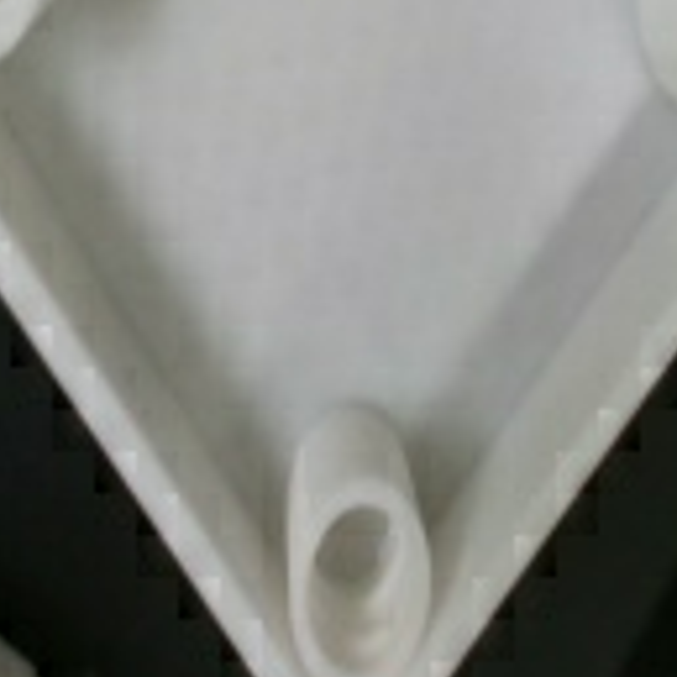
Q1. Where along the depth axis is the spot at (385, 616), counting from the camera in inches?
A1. 7.8 in

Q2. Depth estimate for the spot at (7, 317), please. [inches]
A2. 7.6 in

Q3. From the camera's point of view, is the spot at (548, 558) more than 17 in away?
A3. No

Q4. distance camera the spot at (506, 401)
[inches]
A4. 8.2 in

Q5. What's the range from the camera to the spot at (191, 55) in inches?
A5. 7.2 in

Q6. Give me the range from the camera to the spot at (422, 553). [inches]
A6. 7.3 in

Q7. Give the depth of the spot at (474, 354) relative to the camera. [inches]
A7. 8.1 in

